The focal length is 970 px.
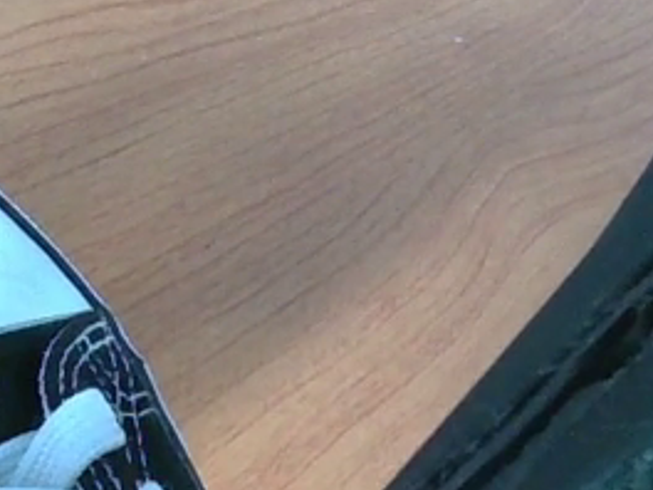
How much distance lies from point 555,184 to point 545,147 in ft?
0.052

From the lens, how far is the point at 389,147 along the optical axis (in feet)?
0.991

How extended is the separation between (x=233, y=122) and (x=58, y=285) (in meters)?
0.114

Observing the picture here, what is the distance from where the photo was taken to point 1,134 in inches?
9.32

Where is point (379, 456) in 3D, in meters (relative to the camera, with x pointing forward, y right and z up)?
(0.234, 0.013, -0.052)

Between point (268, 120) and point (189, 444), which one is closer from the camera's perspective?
point (189, 444)

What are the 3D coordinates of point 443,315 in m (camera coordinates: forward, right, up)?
(0.272, 0.033, -0.020)

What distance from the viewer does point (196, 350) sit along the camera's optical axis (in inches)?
8.94

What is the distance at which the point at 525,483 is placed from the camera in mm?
62

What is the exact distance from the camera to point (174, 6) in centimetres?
29.3

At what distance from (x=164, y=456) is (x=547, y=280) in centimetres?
16.8

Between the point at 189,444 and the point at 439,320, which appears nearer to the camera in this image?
the point at 189,444

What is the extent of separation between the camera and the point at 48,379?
154mm

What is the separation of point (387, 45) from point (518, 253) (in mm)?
83

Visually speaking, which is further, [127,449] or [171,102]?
[171,102]

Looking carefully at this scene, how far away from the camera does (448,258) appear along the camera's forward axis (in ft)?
0.941

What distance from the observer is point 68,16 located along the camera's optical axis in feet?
0.885

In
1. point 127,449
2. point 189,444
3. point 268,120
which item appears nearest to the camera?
point 127,449

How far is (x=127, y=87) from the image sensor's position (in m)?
0.265

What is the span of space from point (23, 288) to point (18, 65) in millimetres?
104

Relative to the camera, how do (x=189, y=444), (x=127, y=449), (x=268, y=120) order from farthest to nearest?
(x=268, y=120), (x=189, y=444), (x=127, y=449)

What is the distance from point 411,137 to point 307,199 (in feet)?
0.175

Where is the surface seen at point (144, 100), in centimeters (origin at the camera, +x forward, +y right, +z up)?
(26.6, -4.9, 3.8)
